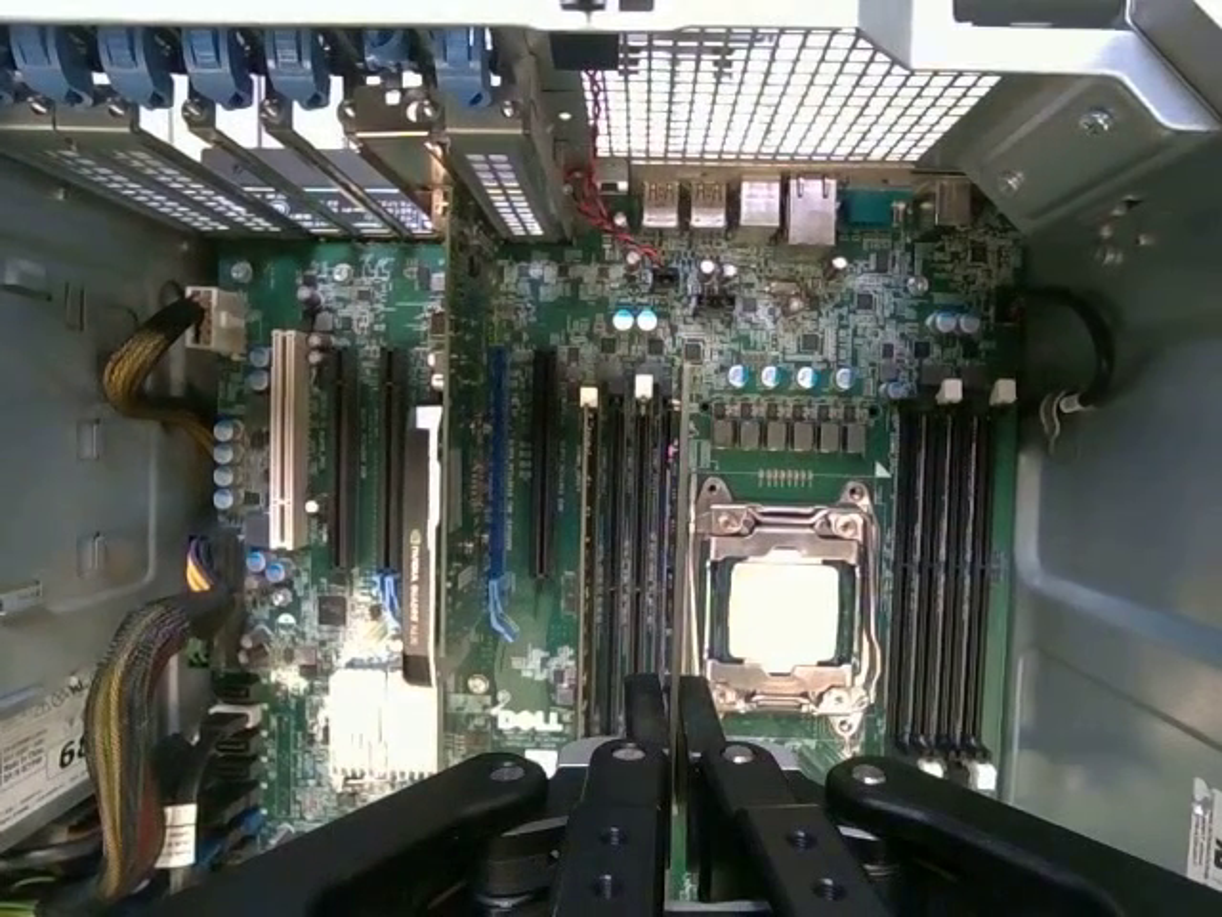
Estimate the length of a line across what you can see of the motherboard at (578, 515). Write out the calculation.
True size ≈ 31.6 cm
Opposite edges: (221, 522), (1008, 507)
Apparent size = √((1008 - 221)² + (522 - 507)²) = 787 px
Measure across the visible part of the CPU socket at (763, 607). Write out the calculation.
True size ≈ 7.1 cm
Opposite edges: (695, 609), (874, 604)
Apparent size = √((874 - 695)² + (609 - 604)²) = 179 px
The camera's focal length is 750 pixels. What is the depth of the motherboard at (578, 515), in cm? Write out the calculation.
Distance = focal length · true size / apparent size = 750 · 31.6 / 787 = 30.1 cm
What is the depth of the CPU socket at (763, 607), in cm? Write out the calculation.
Distance = focal length · true size / apparent size = 750 · 7.1 / 179 = 29.7 cm
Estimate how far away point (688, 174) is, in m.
0.269
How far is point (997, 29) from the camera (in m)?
0.160
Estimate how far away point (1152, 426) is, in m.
0.218
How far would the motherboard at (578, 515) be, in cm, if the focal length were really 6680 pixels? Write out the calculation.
Distance = focal length · true size / apparent size = 6680 · 31.6 / 787 = 268.2 cm
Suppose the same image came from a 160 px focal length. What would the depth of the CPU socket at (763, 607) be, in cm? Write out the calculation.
Distance = focal length · true size / apparent size = 160 · 7.1 / 179 = 6.3 cm
